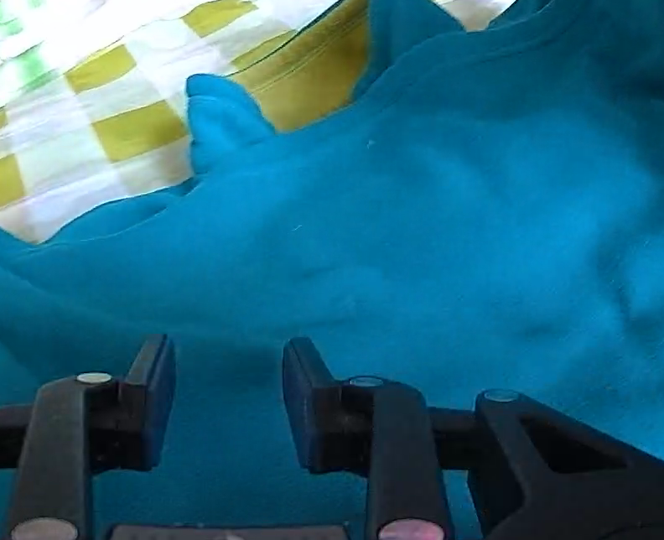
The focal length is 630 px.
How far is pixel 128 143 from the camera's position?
376mm

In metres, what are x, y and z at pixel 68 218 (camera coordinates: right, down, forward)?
(-0.147, -0.027, 0.327)

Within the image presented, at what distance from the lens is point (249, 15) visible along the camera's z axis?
1.561 ft

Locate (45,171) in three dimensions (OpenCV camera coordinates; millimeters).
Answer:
(-182, -61, 367)

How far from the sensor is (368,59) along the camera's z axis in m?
0.328

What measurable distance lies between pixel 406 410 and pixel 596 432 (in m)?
0.030

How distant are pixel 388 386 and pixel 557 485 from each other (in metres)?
0.037

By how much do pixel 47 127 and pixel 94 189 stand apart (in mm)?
107

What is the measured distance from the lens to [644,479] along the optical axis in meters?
0.072

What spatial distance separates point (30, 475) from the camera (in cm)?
6.9

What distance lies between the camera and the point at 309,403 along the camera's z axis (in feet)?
0.346

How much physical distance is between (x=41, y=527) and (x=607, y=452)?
2.92 inches

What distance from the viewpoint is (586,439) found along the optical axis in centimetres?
8.6

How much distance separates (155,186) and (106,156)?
5.8cm

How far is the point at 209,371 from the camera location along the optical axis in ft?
0.623

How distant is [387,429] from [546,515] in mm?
28

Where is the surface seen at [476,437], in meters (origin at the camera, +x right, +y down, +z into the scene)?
(0.023, 0.027, 0.096)

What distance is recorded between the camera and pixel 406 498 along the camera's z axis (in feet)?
0.236
